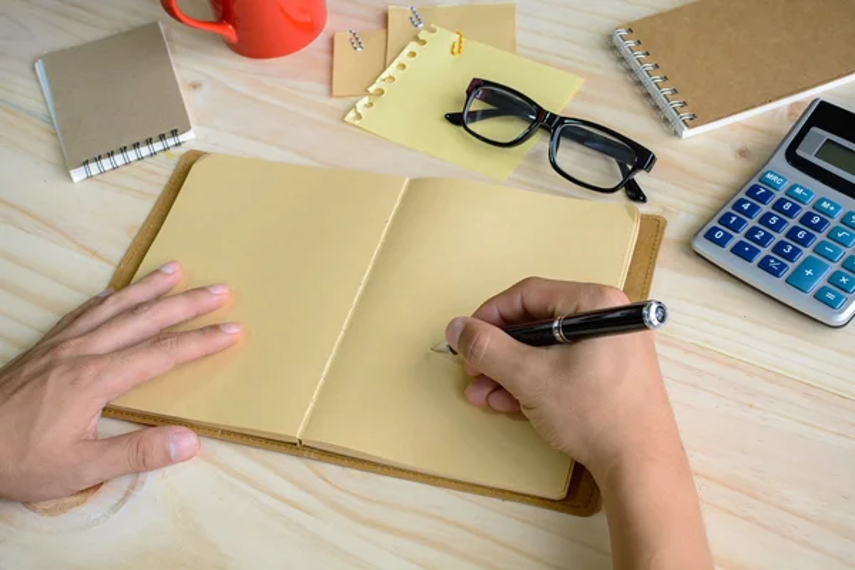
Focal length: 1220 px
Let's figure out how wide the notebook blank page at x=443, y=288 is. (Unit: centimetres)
16.5 centimeters.
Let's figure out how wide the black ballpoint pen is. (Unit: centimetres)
1.4 centimeters.
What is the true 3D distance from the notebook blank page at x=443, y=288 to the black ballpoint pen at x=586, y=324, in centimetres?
12.8 centimeters.
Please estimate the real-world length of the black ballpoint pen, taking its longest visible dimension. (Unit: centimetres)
12.6 centimeters.
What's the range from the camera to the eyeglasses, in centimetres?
84.3 centimeters.
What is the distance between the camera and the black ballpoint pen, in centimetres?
65.7 centimeters.
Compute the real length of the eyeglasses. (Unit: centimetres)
13.4 centimeters.
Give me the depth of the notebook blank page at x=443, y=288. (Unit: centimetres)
75.9 centimeters.
